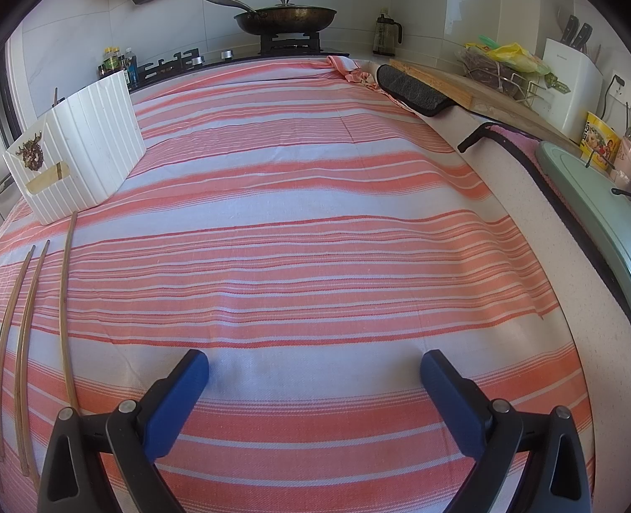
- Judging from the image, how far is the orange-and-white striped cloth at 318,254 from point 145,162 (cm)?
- The distance is about 25.0 cm.
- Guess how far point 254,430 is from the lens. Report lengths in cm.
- Around 8.6 cm.
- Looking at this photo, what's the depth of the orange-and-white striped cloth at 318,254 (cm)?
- 14.6 cm from the camera.
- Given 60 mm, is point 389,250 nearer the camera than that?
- no
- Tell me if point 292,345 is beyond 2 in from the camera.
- yes
